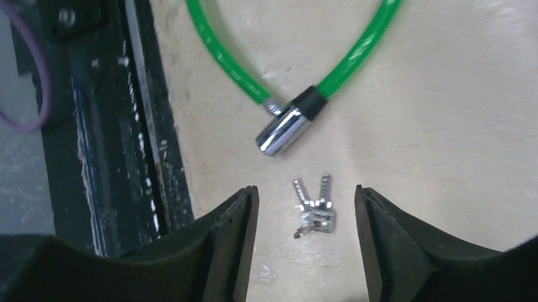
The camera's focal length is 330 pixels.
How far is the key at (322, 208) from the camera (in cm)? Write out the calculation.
True span ≈ 3.9 cm
Endpoints: (321, 180), (324, 232)
Apparent span = √((324 - 321)² + (232 - 180)²) = 52 px
Distance = focal length · true span / apparent span = 330 · 3.9 / 52 = 24.8 cm
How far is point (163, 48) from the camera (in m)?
0.285
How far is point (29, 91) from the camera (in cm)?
31.7
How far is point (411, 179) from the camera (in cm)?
22.4
